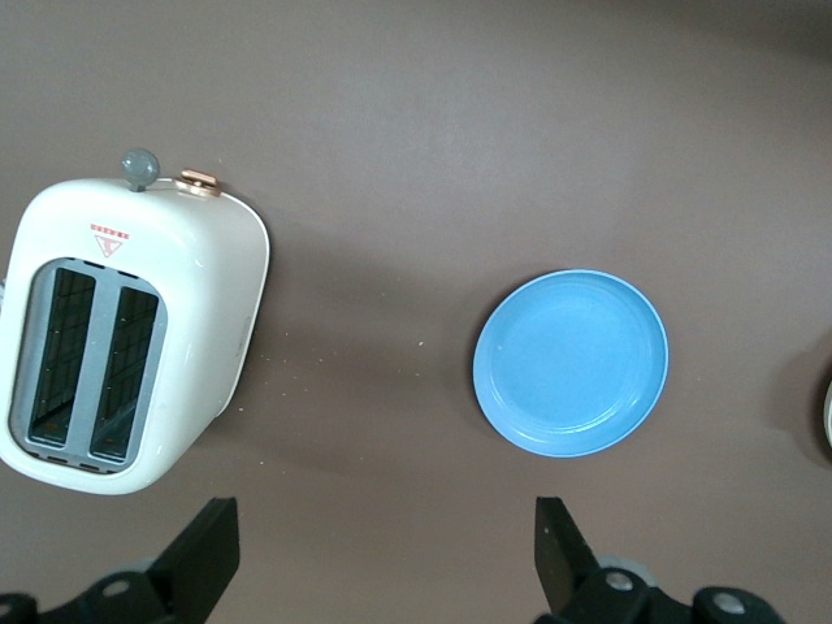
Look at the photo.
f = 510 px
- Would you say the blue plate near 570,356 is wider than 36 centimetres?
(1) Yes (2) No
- 2
